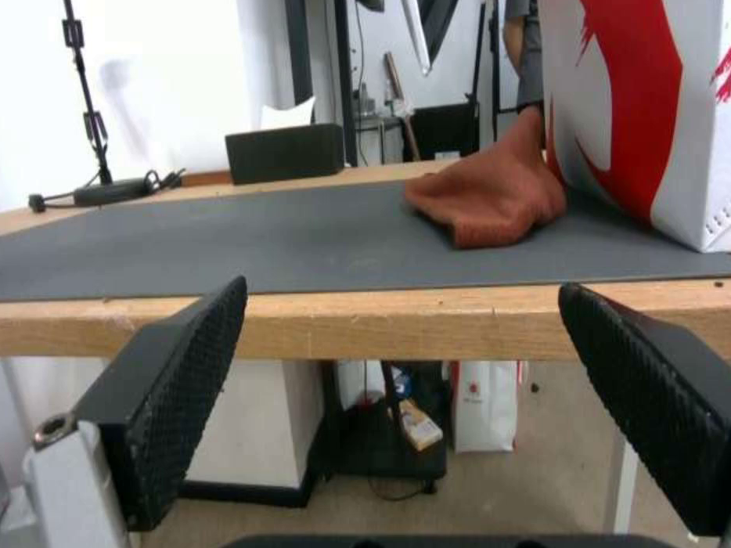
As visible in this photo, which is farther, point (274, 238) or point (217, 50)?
point (217, 50)

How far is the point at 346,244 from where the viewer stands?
0.317 metres

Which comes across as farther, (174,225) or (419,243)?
(174,225)

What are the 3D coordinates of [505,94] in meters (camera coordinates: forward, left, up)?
(2.384, -0.879, 0.845)

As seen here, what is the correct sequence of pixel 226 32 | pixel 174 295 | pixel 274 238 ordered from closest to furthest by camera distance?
1. pixel 174 295
2. pixel 274 238
3. pixel 226 32

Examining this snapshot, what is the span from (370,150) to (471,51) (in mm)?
1208

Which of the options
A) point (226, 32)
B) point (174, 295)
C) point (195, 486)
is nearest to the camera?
point (174, 295)

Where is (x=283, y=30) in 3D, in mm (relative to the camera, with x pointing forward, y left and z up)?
(1032, 221, 493)

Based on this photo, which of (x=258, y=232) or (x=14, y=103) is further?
(x=14, y=103)

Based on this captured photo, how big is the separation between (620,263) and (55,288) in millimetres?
389

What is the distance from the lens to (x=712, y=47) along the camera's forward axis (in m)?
0.210

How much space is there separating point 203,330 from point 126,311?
17.9 centimetres

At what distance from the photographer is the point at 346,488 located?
3.937ft

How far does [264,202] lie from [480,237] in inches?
14.79

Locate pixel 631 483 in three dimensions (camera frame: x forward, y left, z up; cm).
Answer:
(82.3, -58.0, -34.2)

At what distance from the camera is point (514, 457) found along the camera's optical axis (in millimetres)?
1196

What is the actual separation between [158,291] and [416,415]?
1098mm

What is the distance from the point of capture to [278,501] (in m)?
1.158

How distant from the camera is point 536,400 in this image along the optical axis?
138.4 centimetres

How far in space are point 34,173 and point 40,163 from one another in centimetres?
3.3

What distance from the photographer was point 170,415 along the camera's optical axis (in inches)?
3.08

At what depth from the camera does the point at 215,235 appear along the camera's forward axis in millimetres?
401

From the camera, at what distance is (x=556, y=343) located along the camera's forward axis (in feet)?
0.613
